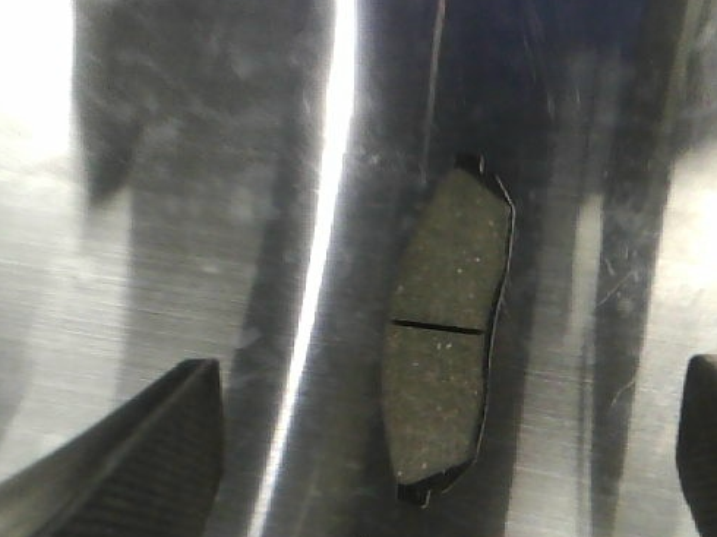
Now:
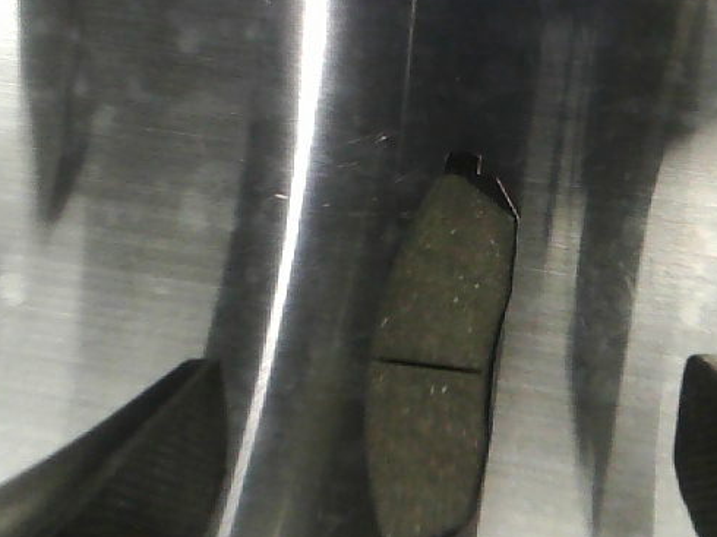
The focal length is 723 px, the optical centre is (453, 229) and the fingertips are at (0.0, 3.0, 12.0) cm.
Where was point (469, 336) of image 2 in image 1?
[471, 301]
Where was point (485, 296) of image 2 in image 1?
[484, 268]
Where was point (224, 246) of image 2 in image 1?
[264, 232]
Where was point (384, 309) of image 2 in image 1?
[399, 278]
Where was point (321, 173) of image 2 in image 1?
[349, 172]
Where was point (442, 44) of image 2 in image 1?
[452, 70]
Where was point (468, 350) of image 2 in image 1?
[470, 313]
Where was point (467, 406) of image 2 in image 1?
[468, 360]
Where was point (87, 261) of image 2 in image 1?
[148, 245]
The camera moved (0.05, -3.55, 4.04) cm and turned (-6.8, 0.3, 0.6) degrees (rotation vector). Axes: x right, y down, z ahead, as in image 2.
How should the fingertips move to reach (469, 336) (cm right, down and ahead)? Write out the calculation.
In image 1: (471, 301)
Lens distortion: small
Without the rotation = (471, 301) rotated by (6.8, -0.3, -0.6) degrees = (467, 215)
Shift in y = 215 - 336 = -121 px
Pixels from centre = 215 - 229 = -14 px
Depth = (focal length * move down - pixels from centre * move ahead) / shift = (723 * (-3.55) - (-14) * 4.04) / (-121) = (-2566.65 - (-56.56)) / (-121) = -2510.09 / (-121) = 20.7 cm
Right of the camera = (x - centre x) * depth / focal length = (469 - 453) * 20.7 / 723 = 0.5 cm
Down from the camera = (y - centre y) * depth / focal length = (336 - 229) * 20.7 / 723 = 3.1 cm
Offset = (right, down, depth) - fingertips = (0.5, 3.1, 20.7) - (0.0, 3.0, 12.0) = (0.5, 0.1, 8.7) cm
Between the fingers? no
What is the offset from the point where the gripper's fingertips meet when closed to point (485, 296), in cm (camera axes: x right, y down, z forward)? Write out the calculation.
In image 1: (484, 268)
Lens distortion: small
Without the rotation = (484, 268) rotated by (6.8, -0.3, -0.6) degrees = (480, 182)
Shift in y = 182 - 296 = -114 px
Pixels from centre = 182 - 229 = -47 px
Depth = (focal length * move down - pixels from centre * move ahead) / shift = (723 * (-3.55) - (-47) * 4.04) / (-114) = (-2566.65 - (-189.88)) / (-114) = -2376.77 / (-114) = 20.8 cm
Right of the camera = (x - centre x) * depth / focal length = (485 - 453) * 20.8 / 723 = 0.9 cm
Down from the camera = (y - centre y) * depth / focal length = (296 - 229) * 20.8 / 723 = 1.9 cm
Offset = (right, down, depth) - fingertips = (0.9, 1.9, 20.8) - (0.0, 3.0, 12.0) = (0.9, -1.1, 8.8) cm
Between the fingers? no
